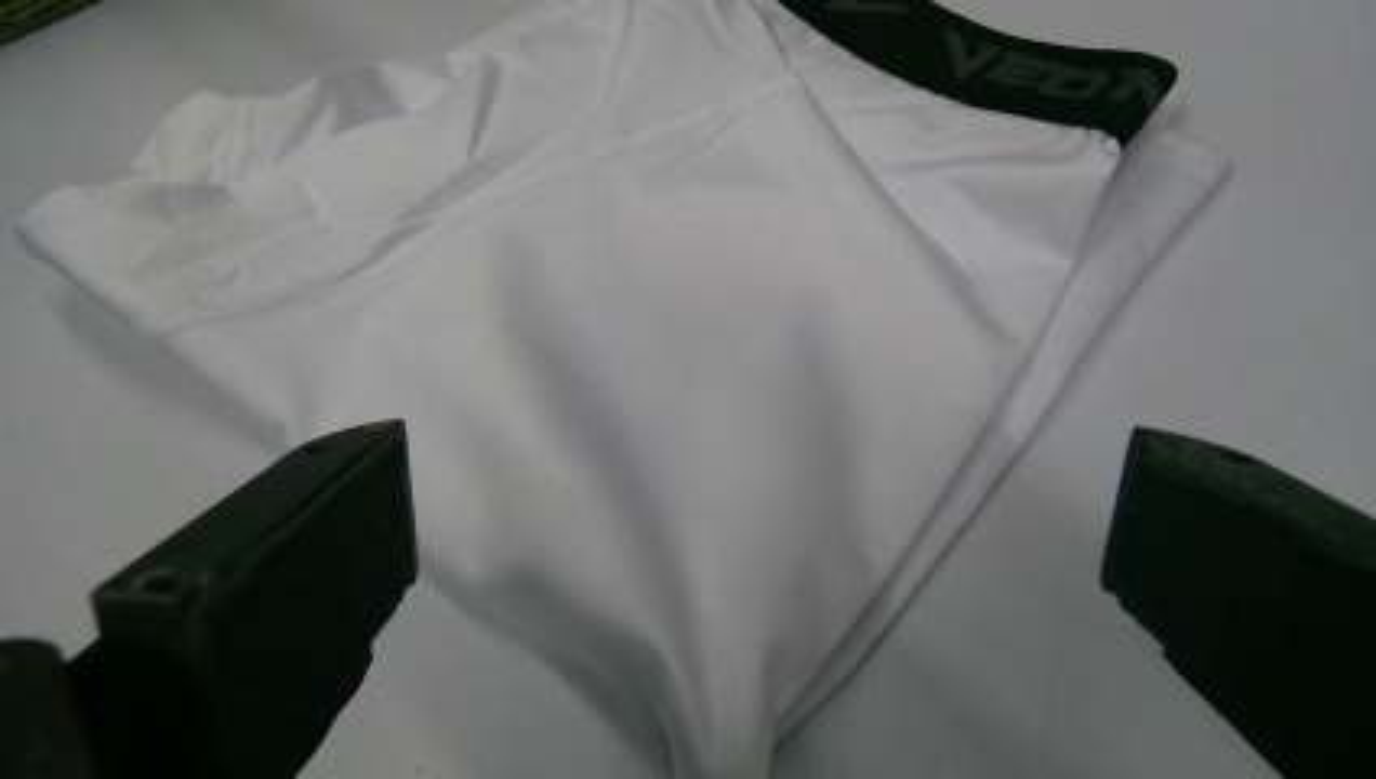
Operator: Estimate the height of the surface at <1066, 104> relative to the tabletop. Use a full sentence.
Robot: The surface at <1066, 104> is 1.7 cm above the tabletop.
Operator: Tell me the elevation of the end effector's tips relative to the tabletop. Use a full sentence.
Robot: The tool tip's height over the tabletop is 3.6 cm.
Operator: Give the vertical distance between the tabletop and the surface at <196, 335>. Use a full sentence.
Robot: Relative to the tabletop, the height of the surface at <196, 335> is 1.7 cm.
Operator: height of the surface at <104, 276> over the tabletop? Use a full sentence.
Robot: Relative to the tabletop, the height of the surface at <104, 276> is 2.4 cm.
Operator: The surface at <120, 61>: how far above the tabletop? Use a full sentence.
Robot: Measured up from the tabletop, the surface at <120, 61> is at 0.0 cm.
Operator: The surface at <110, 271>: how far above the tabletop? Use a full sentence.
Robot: The surface at <110, 271> is 2.4 cm above the tabletop.
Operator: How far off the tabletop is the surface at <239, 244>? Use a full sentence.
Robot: Relative to the tabletop, the height of the surface at <239, 244> is 1.7 cm.
